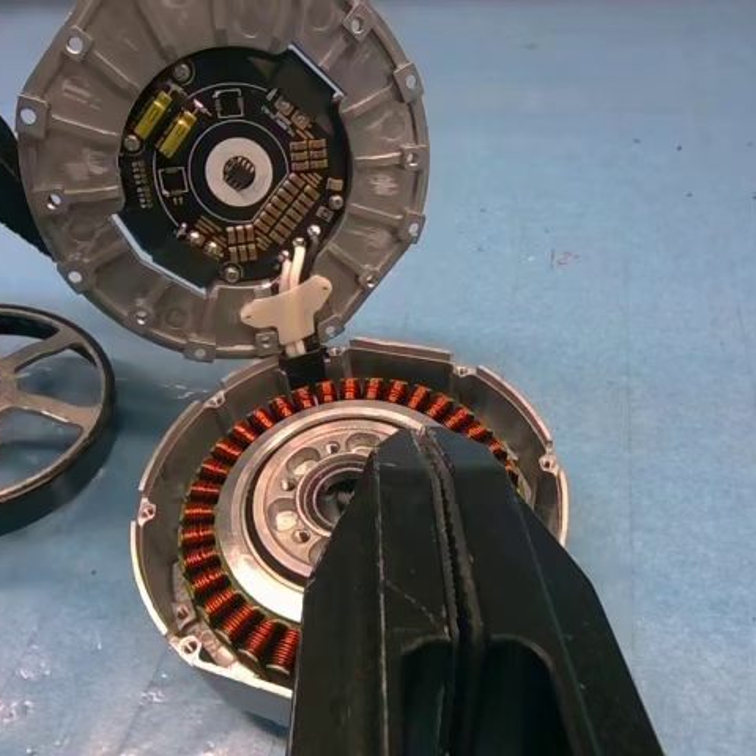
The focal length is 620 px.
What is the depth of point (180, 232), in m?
0.153
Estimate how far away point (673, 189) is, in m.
0.266
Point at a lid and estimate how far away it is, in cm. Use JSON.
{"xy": [226, 197], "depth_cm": 15.2}
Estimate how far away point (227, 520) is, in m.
0.147
